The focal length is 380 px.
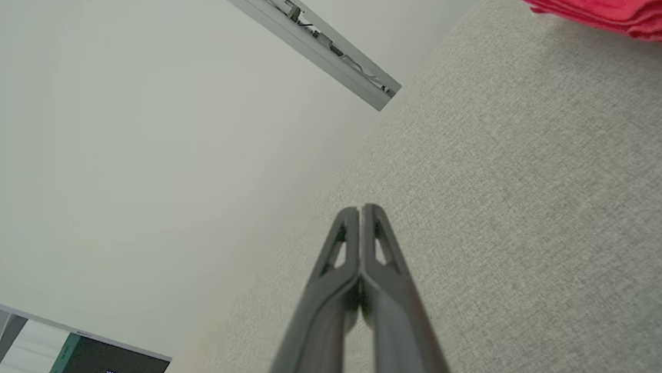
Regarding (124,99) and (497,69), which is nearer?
(497,69)

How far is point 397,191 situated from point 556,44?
145mm

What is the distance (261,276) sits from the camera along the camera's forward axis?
473mm

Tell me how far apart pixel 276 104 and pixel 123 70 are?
0.261m

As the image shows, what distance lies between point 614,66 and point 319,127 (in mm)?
571

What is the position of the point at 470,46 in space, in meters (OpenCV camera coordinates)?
(0.121, -0.122, 0.316)

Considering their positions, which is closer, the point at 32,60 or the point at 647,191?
the point at 647,191

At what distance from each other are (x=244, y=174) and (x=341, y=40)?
1.096 feet

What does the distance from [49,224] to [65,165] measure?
17.3cm

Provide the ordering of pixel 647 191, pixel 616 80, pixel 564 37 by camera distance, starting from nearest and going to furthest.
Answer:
pixel 647 191 → pixel 616 80 → pixel 564 37

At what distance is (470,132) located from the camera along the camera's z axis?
0.250 meters

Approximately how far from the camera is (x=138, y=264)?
0.925 m

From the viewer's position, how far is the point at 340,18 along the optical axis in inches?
23.96

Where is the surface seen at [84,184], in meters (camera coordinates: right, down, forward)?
(-0.495, -0.006, 0.786)

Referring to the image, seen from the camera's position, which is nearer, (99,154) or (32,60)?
(32,60)

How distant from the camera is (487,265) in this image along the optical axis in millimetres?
190

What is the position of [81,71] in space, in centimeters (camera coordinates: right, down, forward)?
(-42.3, -19.5, 64.4)

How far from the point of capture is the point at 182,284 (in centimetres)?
97.3

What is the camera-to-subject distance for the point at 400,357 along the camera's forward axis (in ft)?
0.207

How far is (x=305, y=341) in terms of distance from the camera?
66 millimetres

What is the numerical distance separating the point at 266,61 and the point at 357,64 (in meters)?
0.158

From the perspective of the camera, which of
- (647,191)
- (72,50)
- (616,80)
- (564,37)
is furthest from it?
(72,50)

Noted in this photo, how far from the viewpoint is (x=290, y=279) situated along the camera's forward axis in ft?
1.275
